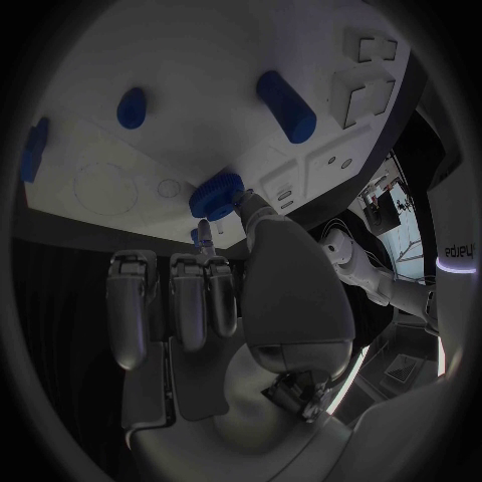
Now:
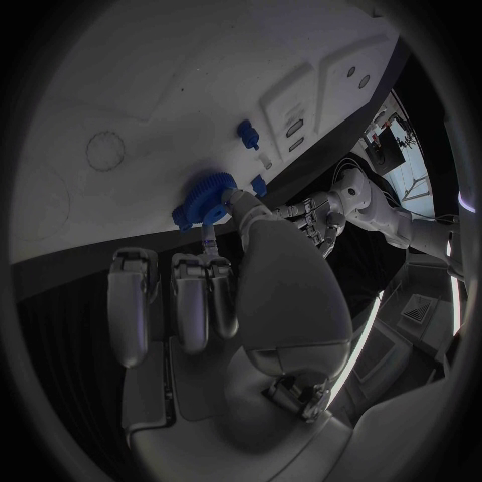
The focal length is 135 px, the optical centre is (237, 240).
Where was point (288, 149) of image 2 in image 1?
[280, 207]
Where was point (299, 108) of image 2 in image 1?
[288, 185]
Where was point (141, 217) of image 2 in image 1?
[169, 228]
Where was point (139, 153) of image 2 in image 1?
[184, 194]
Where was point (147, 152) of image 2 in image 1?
[189, 194]
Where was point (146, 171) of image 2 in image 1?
[184, 204]
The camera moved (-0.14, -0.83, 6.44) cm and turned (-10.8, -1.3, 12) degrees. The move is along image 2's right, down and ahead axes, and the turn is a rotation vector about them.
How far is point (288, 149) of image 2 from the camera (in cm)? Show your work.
Same point in image 1: (280, 207)
Lens distortion: too large to triangulate
Depth ≈ 15.9 cm
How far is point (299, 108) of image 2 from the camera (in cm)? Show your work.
Same point in image 1: (288, 185)
Lens distortion: too large to triangulate
Depth ≈ 9.8 cm
